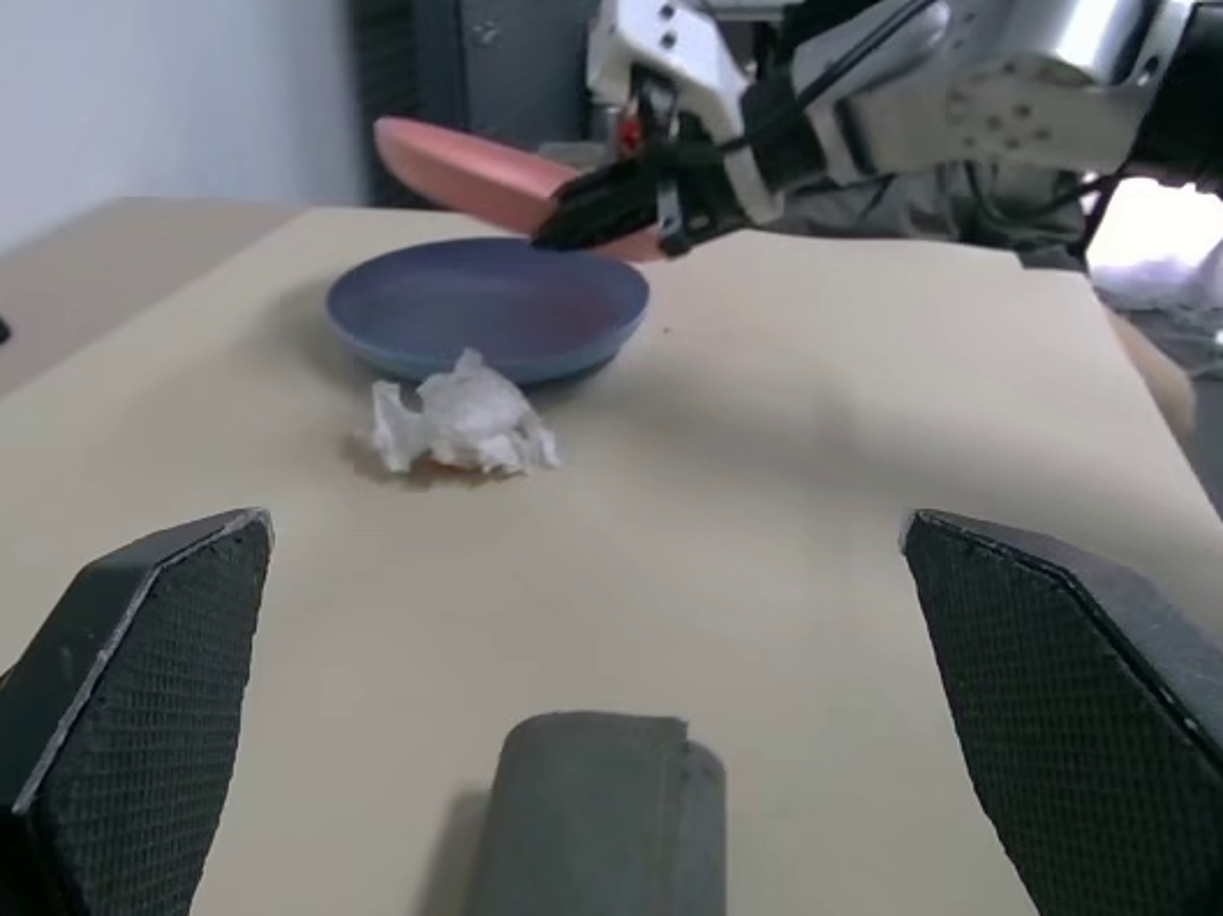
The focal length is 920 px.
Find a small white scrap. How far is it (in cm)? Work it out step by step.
Position in the image: (472, 422)
Endpoints: (375, 411), (535, 411)
Size in the image = 535 - 375 = 160 px
Physical size ≈ 7.4 cm
Depth = focal length * physical size / size in the image = 920 * 7.4 / 160 = 42.5 cm
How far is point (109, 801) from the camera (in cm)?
6.4
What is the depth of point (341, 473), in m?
0.422
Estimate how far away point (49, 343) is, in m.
0.570
